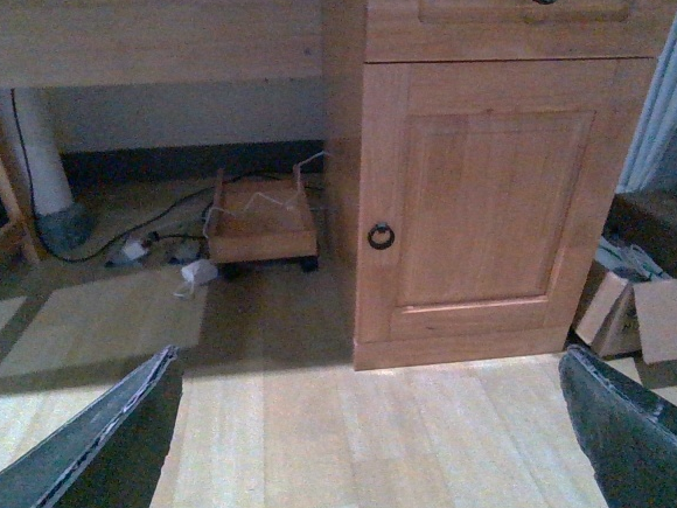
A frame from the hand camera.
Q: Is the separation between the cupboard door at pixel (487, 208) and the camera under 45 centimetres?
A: Nope
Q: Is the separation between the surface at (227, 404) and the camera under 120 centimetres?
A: Yep
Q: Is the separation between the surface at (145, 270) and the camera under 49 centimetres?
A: Nope
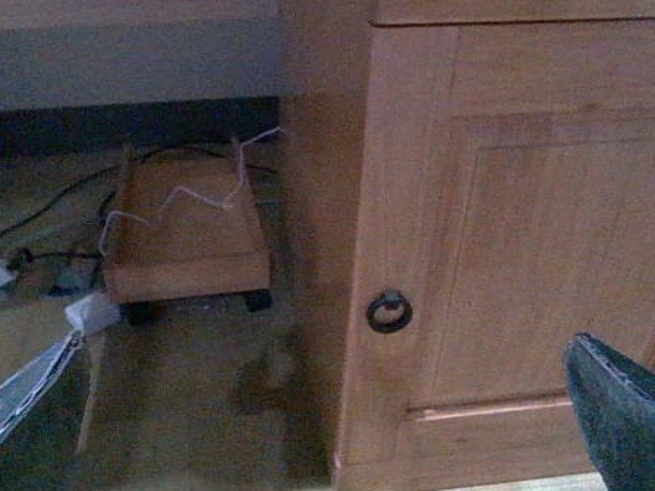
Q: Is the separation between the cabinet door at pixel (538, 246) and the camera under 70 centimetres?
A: Yep
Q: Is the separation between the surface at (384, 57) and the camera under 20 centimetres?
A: Nope
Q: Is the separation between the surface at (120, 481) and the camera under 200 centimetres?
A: Yep
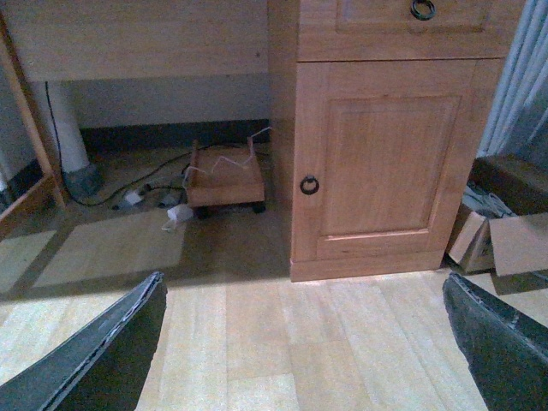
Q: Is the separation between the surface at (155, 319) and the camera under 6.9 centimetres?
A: Nope
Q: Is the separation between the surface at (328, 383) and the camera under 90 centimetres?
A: Yep
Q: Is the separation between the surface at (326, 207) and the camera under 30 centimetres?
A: Nope
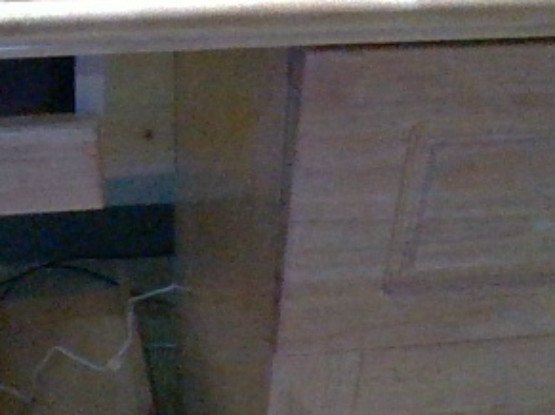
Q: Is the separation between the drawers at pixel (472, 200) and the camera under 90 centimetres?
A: Yep
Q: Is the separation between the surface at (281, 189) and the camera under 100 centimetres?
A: Yep
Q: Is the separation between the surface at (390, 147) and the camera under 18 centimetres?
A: Nope
